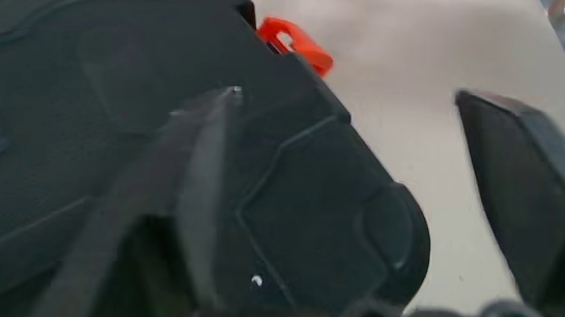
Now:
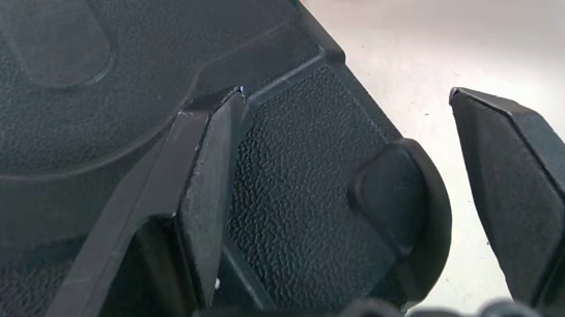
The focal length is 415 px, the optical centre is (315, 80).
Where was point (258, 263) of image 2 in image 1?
[286, 270]
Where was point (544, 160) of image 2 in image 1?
on the gripper
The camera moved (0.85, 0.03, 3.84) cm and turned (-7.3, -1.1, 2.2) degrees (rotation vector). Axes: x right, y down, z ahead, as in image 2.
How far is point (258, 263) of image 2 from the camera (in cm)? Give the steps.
Match in image 1: (286, 270)
Lens distortion: small
Corrected for the turn = (286, 270) rotated by (7.3, 1.1, -2.2) degrees = (301, 210)
Disparity in y = 210 - 263 = -53 px
Pixels from centre = 210 - 80 = 130 px
Depth = (focal length × move down - pixels from centre × move ahead) / disparity = (415 × 0.03 - 130 × 3.84) / (-53) = (12.45 - 499.2) / (-53) = -486.75 / (-53) = 9.2 cm
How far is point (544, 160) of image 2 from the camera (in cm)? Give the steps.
Match in image 1: it moves with the camera, so can't triangulate
Depth by eye ≈ 6.9 cm
